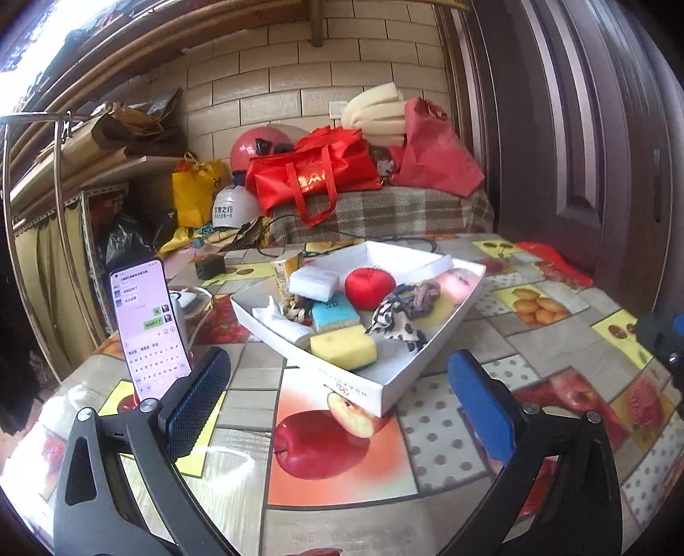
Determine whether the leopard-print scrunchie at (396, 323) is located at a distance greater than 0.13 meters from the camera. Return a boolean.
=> True
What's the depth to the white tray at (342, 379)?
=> 0.198 meters
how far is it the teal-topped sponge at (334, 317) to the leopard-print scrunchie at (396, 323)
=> 0.071 meters
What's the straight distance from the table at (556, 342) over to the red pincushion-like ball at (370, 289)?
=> 0.256 meters
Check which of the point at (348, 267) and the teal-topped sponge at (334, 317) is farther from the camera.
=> The point at (348, 267)
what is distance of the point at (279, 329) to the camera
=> 0.270 meters
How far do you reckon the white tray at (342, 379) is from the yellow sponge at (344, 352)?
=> 0.041 meters
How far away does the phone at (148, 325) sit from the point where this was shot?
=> 0.218 meters
